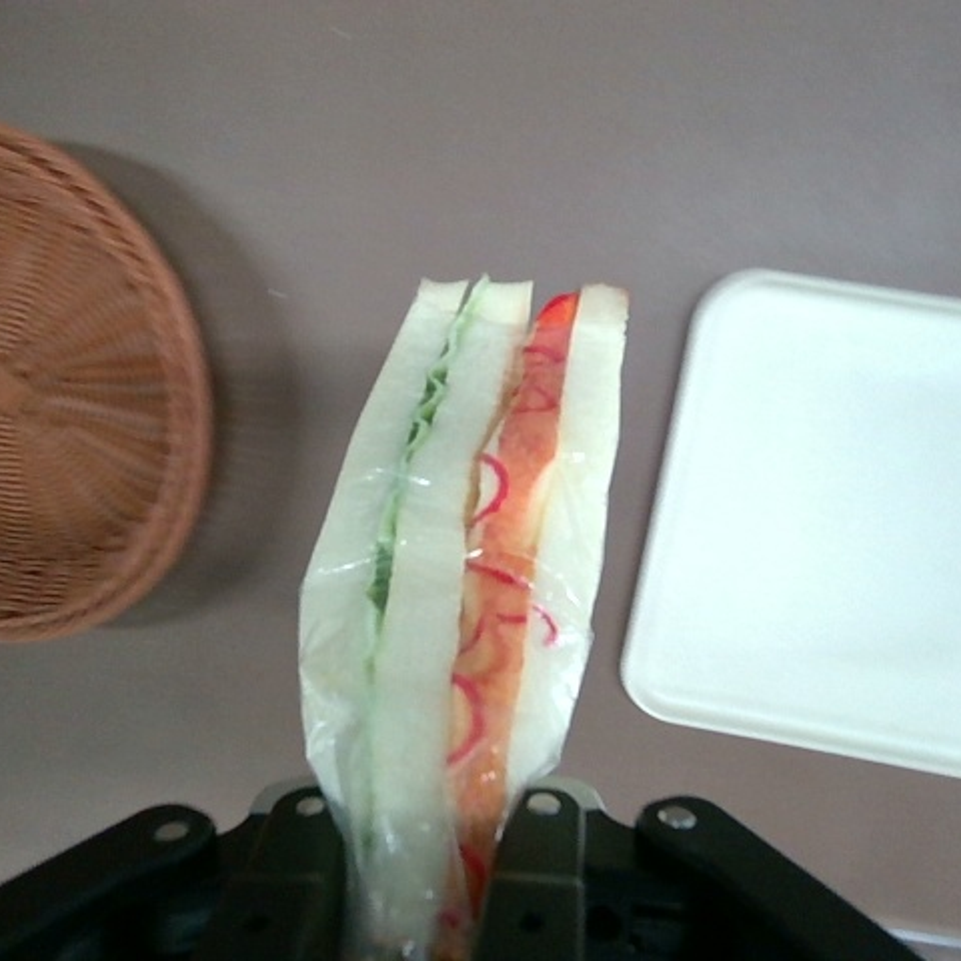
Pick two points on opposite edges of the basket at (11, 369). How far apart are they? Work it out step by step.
Actual size ≈ 27.7 cm
Edges: (32, 137), (32, 639)
Size in pixels = 639 − 137 = 502 px
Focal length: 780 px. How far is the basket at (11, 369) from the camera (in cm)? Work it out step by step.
Distance = focal length × actual size / size in pixels = 780 × 27.7 / 502 = 43.0 cm
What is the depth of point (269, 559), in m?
0.488
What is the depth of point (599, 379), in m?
0.140
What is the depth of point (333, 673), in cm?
11.4
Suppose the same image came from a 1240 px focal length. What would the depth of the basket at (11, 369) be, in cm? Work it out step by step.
Distance = focal length × actual size / size in pixels = 1240 × 27.7 / 502 = 68.4 cm
